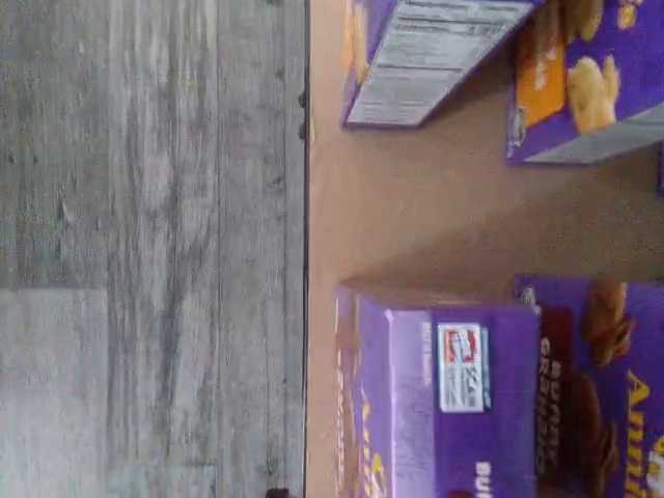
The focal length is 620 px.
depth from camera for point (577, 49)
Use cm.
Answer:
29.3 cm.
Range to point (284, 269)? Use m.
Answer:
0.448 m.
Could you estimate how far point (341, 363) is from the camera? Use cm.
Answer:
32.1 cm.
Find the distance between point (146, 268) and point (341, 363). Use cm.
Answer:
18.7 cm.
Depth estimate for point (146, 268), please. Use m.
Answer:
0.439 m.
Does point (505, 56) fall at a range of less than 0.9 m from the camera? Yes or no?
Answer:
Yes.
